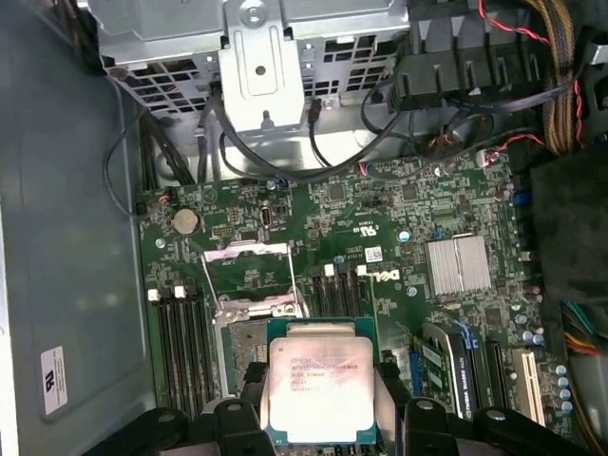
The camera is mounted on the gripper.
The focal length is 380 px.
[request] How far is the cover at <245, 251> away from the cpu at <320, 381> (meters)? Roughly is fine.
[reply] 0.17 meters.
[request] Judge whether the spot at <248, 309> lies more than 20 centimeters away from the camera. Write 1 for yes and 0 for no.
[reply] 1
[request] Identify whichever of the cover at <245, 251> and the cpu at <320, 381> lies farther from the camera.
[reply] The cover.
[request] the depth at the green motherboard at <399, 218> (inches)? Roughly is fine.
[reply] 12 inches.
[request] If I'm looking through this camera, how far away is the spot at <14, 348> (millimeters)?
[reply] 156 millimeters.
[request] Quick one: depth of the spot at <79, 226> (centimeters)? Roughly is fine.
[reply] 23 centimeters.
